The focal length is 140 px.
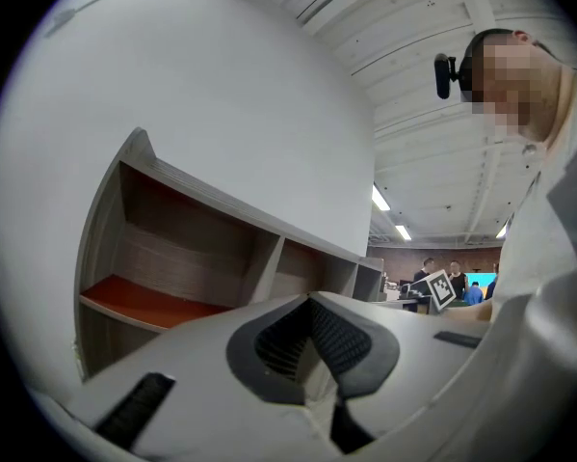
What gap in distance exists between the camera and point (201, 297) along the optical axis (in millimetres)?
307

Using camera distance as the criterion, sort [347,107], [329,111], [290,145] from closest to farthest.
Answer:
[290,145]
[329,111]
[347,107]

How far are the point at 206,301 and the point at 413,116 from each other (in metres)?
2.15

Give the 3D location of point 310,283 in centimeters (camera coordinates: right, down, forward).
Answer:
(7.7, 18.8, 50.4)

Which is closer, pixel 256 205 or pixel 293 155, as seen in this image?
pixel 256 205

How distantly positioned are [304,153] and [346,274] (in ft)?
1.53

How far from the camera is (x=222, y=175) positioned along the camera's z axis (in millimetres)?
349

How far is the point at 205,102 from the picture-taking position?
0.30 m

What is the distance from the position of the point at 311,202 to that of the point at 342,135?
482 millimetres

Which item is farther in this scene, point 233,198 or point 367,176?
point 367,176

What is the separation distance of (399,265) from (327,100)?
18.020 feet

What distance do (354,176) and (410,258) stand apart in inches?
204.06

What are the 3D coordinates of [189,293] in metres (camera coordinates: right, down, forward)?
(-0.228, 0.144, 0.292)

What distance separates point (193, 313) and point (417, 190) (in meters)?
3.20

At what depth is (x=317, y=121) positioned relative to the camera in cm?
55.0

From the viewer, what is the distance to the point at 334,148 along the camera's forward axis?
0.62 metres

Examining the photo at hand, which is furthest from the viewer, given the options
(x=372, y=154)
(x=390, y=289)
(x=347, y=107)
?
(x=390, y=289)

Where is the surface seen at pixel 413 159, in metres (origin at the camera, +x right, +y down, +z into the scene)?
(1.744, -0.991, 1.468)

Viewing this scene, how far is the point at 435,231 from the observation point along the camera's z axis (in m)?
3.04

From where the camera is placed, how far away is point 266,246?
1.043 ft

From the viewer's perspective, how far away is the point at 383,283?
2.22m

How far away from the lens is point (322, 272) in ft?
1.76
